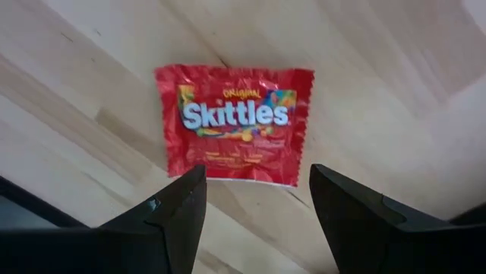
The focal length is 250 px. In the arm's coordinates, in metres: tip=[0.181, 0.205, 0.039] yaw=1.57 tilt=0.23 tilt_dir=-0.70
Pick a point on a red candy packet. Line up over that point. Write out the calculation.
Red candy packet: at (235, 122)
Going straight down, the gripper lands at: (270, 138)
Gap right in the image ~ -0.019 m
Gap up in the image ~ 0.010 m
Image right, in the arm's axes = (cos(yaw), sin(yaw)) = (cos(1.57), sin(1.57)) = (0.001, 1.000)
Image up, in the arm's axes = (-sin(yaw), cos(yaw)) = (-1.000, 0.001)
Move = gap right * image right + gap up * image up = -0.019 * (0.001, 1.000) + 0.010 * (-1.000, 0.001) = (-0.010, -0.019) m
New position = tip + move = (0.181, 0.205) + (-0.010, -0.019) = (0.171, 0.186) m
Length of the move = sqrt((-0.010)**2 + (-0.019)**2) = 0.021 m
Lined up before moving (within 0.02 m)? 0.021 >= 0.02, so no
